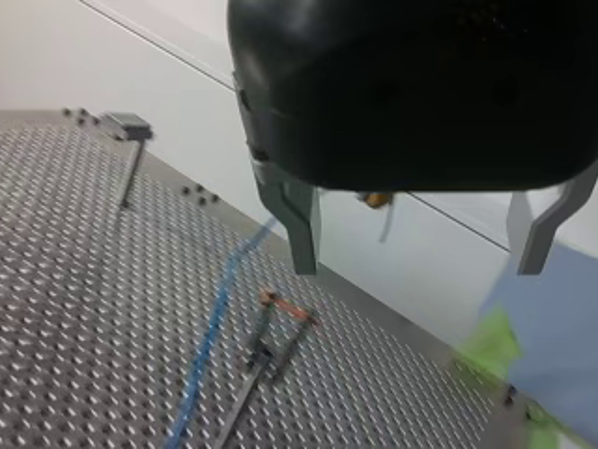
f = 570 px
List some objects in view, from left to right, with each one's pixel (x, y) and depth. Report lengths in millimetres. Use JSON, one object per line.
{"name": "grey metal bracket", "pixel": [131, 128], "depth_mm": 628}
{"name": "metal clamp", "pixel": [262, 360], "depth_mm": 372}

